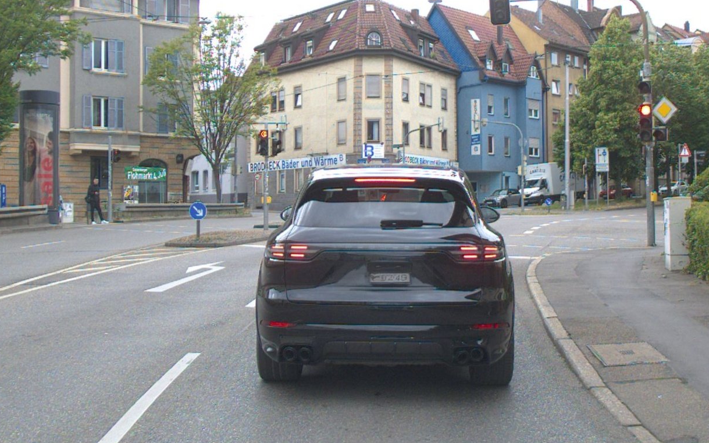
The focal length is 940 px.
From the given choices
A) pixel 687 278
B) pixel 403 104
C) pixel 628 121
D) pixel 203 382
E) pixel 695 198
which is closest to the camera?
pixel 203 382

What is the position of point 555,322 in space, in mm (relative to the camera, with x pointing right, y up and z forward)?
(2090, -1002, 9756)

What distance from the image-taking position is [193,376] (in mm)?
7599

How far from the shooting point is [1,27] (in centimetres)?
3214

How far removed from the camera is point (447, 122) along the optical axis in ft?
257

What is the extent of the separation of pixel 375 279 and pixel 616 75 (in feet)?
211

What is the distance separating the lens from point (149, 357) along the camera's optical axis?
824 centimetres

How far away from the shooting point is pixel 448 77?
78418 millimetres

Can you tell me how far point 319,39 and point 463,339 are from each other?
69.7 meters

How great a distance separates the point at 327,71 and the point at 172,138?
24.0m

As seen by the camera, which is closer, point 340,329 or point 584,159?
point 340,329

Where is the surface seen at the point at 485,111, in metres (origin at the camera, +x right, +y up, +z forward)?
(11.11, 8.88, 78.96)

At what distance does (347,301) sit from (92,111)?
5025 cm

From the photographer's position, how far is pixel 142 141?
5697 centimetres

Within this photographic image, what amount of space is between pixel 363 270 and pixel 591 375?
2.17 meters

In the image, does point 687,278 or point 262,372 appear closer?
point 262,372

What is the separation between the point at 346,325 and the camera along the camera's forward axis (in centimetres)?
660

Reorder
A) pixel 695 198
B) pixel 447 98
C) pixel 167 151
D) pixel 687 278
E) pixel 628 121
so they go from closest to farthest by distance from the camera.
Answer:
pixel 687 278
pixel 695 198
pixel 167 151
pixel 628 121
pixel 447 98

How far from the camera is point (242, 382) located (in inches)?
280

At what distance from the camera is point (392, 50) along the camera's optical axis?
69.4m

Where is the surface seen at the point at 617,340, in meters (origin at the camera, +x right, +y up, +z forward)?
(2.43, -1.04, 8.63)

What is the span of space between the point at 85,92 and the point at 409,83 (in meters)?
27.3

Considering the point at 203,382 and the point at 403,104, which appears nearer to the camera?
the point at 203,382
